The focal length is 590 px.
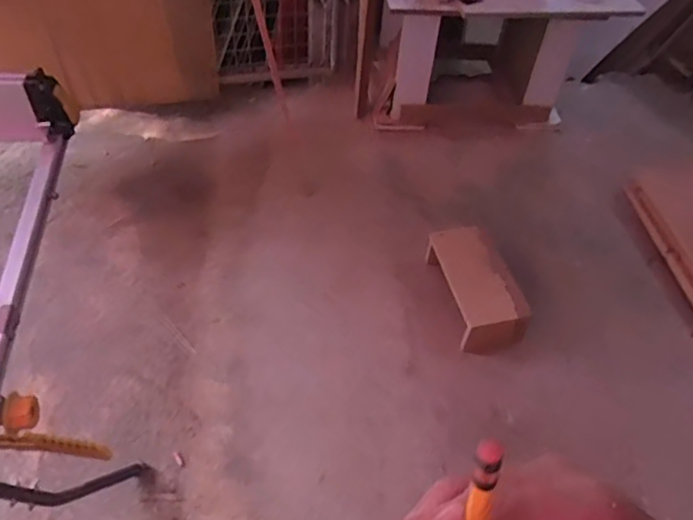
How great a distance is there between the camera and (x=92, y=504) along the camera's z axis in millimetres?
1485

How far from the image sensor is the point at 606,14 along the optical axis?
2.18 m

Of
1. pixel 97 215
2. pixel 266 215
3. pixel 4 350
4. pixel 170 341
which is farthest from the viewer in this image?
pixel 97 215

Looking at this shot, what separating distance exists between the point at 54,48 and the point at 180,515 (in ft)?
5.36

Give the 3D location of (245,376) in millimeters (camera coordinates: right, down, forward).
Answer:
(-283, 331, 1703)

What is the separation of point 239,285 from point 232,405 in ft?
1.34

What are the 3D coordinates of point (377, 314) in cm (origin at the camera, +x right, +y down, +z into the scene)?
(9.5, 16.4, 179.7)

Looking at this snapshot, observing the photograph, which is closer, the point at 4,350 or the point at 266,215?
the point at 4,350

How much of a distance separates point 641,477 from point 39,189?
156.5 cm

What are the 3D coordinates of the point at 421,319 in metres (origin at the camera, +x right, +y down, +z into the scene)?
(0.228, 0.181, 1.794)

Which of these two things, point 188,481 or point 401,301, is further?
point 401,301

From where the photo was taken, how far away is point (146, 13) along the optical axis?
214.1 centimetres

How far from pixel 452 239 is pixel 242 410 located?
0.77 meters

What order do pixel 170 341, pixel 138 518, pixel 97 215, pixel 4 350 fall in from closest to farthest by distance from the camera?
1. pixel 4 350
2. pixel 138 518
3. pixel 170 341
4. pixel 97 215

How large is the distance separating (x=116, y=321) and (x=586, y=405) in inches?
54.01

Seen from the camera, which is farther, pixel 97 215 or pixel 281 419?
pixel 97 215

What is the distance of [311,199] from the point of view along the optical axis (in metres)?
2.09

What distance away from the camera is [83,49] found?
218.0cm

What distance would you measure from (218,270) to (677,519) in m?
1.52

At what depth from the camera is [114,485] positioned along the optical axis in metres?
1.52

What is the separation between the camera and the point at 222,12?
2.42 metres

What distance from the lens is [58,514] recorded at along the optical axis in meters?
1.46

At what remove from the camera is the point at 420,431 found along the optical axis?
1.66m
